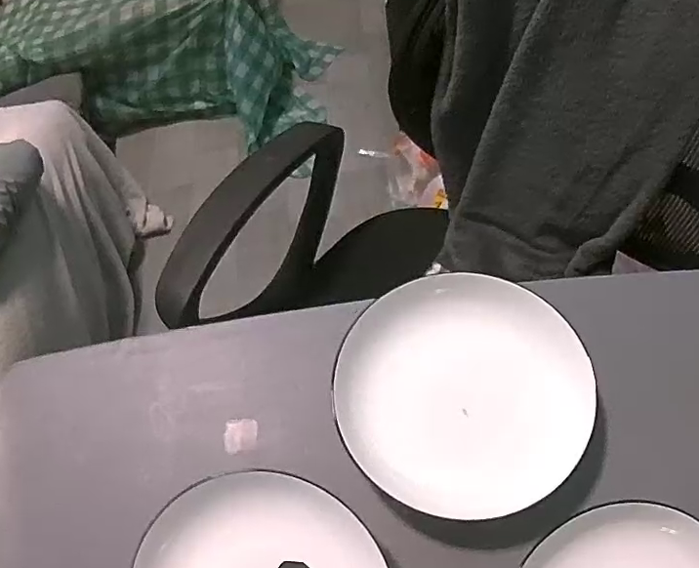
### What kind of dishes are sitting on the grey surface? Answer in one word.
Plates

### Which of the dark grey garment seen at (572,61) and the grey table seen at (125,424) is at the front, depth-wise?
the grey table

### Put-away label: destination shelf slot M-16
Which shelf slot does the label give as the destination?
Slot M-16

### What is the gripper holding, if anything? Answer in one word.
Nothing

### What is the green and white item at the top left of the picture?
It is a checked cloth draped over something.

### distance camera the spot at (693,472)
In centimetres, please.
35.3 cm

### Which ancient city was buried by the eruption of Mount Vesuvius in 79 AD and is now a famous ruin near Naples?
The city was Pompeii.

